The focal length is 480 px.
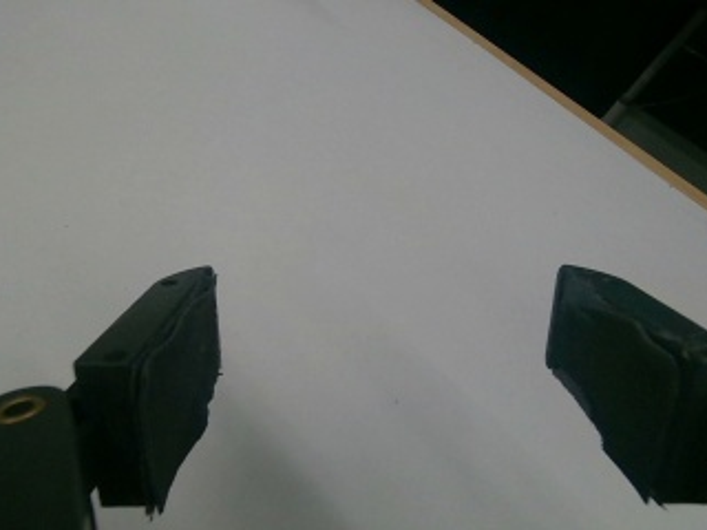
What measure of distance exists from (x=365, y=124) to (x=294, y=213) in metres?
0.093

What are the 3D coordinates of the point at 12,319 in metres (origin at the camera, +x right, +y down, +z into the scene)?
(-0.093, 0.015, 0.128)

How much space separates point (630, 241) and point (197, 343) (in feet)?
0.919

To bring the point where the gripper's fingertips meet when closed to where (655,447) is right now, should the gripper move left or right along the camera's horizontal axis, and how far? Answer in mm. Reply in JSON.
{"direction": "right", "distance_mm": 39}

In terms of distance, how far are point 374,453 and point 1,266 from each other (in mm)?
123

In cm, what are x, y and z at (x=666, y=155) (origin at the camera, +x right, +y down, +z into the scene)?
(95.3, -33.3, 148.0)

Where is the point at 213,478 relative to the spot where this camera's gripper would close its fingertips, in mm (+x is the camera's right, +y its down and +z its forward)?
(-42, 46, 8)

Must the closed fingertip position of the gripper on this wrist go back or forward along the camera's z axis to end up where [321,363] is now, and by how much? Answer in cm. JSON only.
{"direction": "forward", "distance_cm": 4.2}

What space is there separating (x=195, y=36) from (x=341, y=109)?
8.9cm

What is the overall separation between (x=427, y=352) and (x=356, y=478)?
0.055 m

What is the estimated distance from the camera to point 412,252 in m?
0.208

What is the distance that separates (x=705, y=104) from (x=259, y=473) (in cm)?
178.7

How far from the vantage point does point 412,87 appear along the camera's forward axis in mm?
316

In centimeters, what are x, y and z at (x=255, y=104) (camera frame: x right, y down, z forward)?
(-4.9, -8.0, 23.8)

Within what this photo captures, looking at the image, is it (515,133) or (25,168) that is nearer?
(25,168)

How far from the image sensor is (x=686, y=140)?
149.4cm

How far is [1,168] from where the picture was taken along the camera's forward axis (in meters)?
0.158

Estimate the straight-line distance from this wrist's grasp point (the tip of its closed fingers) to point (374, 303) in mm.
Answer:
68

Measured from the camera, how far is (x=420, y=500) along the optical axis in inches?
5.43

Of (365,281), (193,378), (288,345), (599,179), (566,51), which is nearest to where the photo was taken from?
(193,378)

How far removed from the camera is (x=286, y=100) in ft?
0.819

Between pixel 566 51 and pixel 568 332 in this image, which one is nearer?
pixel 568 332

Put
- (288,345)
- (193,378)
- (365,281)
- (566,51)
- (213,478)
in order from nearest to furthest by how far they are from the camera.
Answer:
(193,378) < (213,478) < (288,345) < (365,281) < (566,51)

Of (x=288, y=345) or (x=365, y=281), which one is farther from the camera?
(x=365, y=281)

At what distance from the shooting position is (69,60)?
20.8 cm

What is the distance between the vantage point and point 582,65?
62.73 inches

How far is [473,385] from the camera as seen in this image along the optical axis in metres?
0.173
